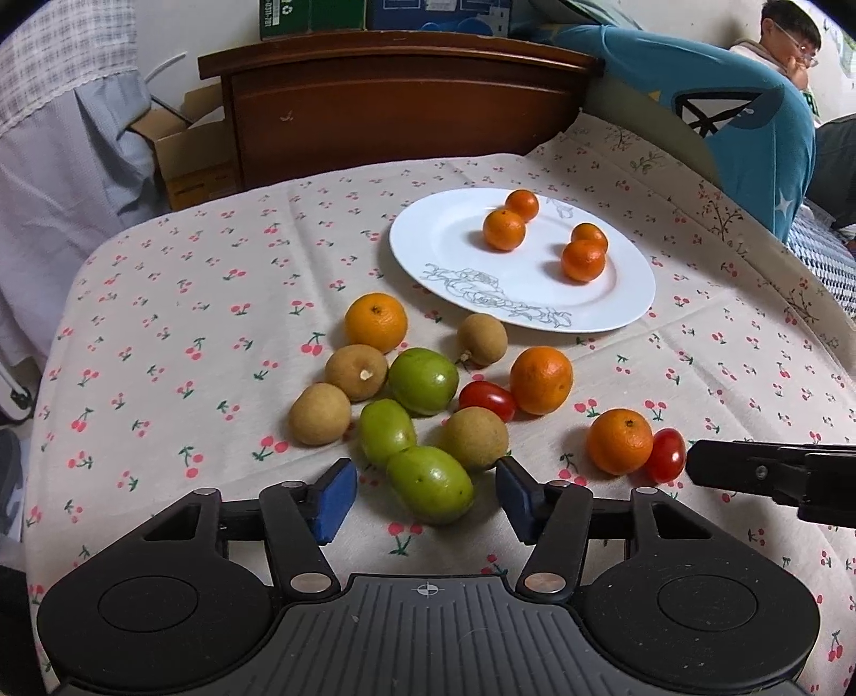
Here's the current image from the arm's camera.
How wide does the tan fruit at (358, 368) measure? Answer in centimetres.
about 2.8 cm
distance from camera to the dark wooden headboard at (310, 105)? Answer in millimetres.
about 366 mm
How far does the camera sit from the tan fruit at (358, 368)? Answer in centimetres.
about 18.1 cm
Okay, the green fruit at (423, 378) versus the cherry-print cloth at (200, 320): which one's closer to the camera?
the green fruit
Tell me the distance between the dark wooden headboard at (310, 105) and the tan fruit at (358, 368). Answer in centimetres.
about 36.5 cm
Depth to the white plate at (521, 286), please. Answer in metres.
about 0.262 m
